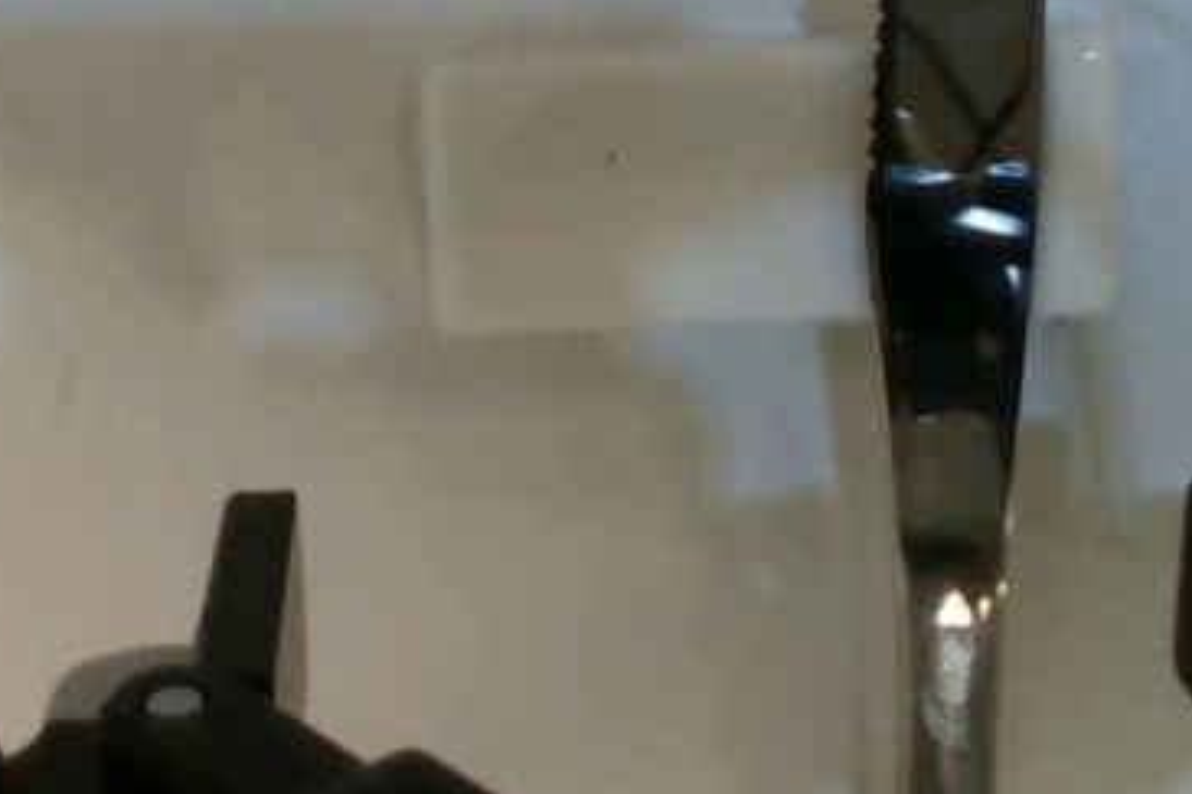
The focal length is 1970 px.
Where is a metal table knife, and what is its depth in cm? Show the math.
Position in the image: (961, 31)
Opposite edges: (872, 147), (1038, 156)
Apparent size = √((1038 − 872)² + (156 − 147)²) = 166 px
True size ≈ 1.7 cm
Depth = focal length × true size / apparent size = 1970 × 1.7 / 166 = 20.2 cm
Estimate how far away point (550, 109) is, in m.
0.223
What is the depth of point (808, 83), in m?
0.217
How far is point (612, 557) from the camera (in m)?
0.235
